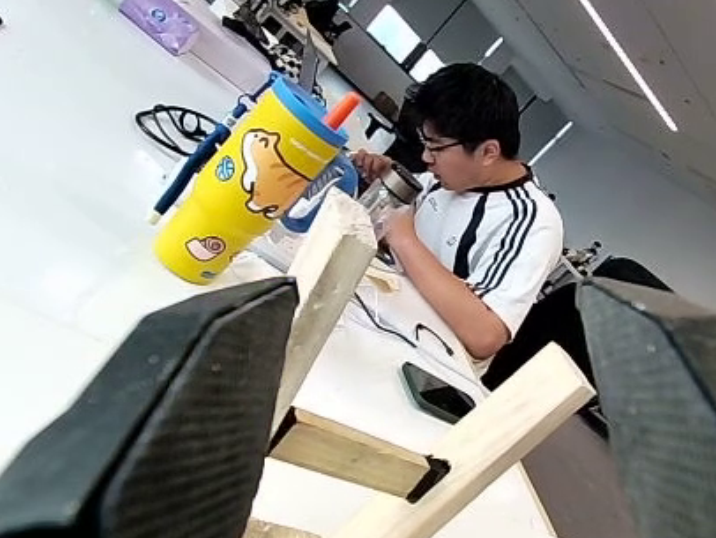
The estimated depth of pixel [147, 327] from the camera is 7.7 cm.
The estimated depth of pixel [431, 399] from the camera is 68.2 cm.
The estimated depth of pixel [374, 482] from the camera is 25.8 cm.
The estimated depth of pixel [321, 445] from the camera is 23.7 cm.
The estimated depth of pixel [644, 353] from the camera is 6.9 cm.
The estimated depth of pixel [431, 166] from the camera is 110.3 cm.
